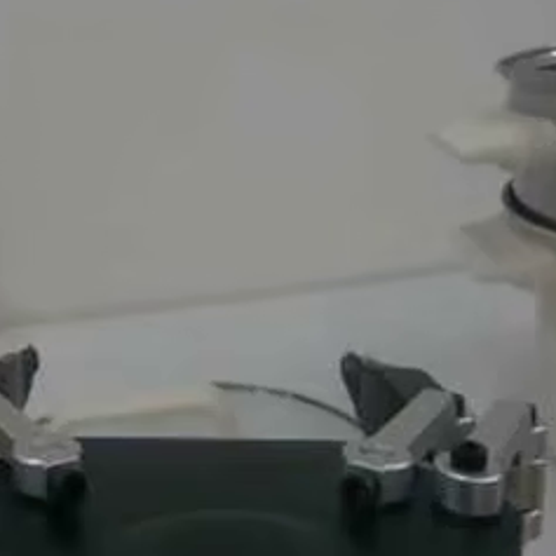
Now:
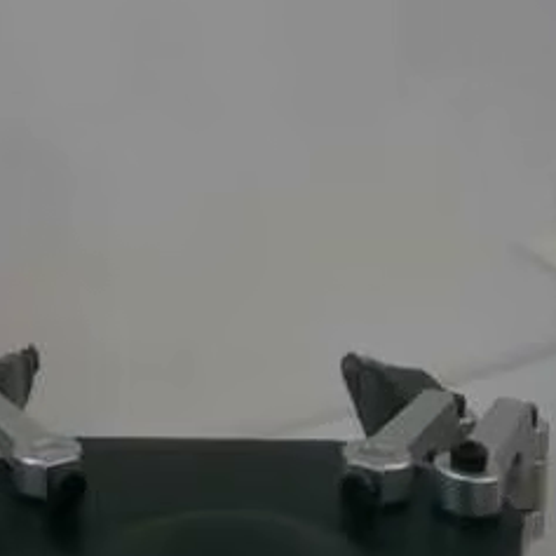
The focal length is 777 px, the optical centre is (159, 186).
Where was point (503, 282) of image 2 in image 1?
[429, 193]
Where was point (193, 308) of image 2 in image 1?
[128, 171]
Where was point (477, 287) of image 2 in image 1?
[403, 193]
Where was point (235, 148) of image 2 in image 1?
[195, 19]
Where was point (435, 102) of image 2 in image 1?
[399, 4]
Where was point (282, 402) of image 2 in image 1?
[199, 273]
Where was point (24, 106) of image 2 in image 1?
out of view
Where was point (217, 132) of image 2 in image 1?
out of view
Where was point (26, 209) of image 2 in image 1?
out of view
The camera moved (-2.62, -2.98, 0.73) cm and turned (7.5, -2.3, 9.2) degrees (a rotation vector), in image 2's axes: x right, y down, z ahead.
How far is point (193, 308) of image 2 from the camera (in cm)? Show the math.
Match in image 1: (128, 171)
Lens distortion: small
Corrected for the turn = (128, 171) rotated by (-7.5, 2.3, -9.2) degrees = (165, 275)
Parallax in y = 275 - 308 = -33 px
Pixels from centre = 275 - 186 = 89 px
Depth = (focal length × move down - pixels from centre × move ahead) / parallax = (777 × (-2.98) - 89 × 0.73) / (-33) = (-2315.46 - 64.97) / (-33) = -2380.43 / (-33) = 72.1 cm
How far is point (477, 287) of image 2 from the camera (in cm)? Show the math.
Match in image 1: (403, 193)
Lens distortion: small
Corrected for the turn = (403, 193) rotated by (-7.5, 2.3, -9.2) degrees = (446, 253)
Parallax in y = 253 - 287 = -34 px
Pixels from centre = 253 - 186 = 67 px
Depth = (focal length × move down - pixels from centre × move ahead) / parallax = (777 × (-2.98) - 67 × 0.73) / (-34) = (-2315.46 - 48.91) / (-34) = -2364.37 / (-34) = 69.5 cm
